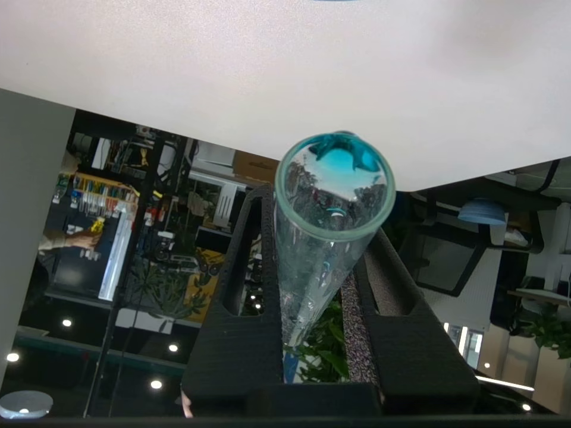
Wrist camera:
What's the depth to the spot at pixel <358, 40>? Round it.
18 cm
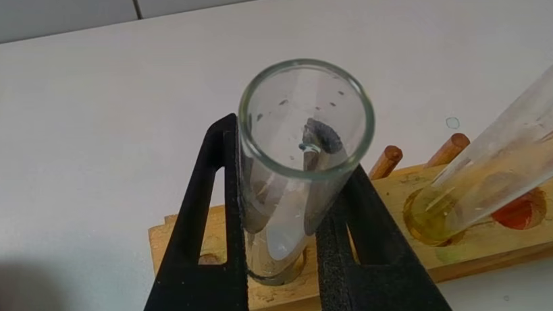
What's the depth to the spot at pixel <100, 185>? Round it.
26 cm
